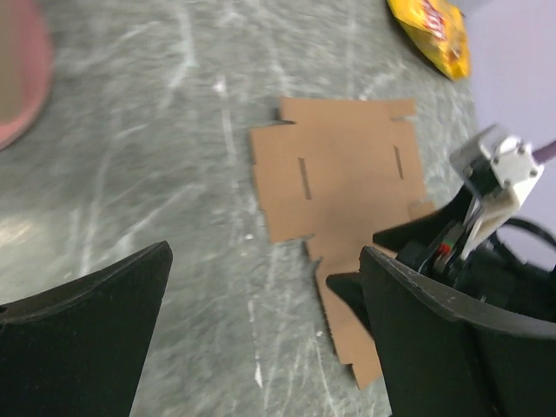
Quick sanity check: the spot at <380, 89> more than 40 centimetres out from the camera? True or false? true
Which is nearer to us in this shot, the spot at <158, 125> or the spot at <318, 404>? the spot at <158, 125>
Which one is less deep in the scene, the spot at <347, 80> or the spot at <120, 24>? The spot at <120, 24> is the nearer one.
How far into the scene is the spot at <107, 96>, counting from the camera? Looks like 29.3 centimetres.
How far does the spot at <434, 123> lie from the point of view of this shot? I'd estimate 60.7 centimetres.
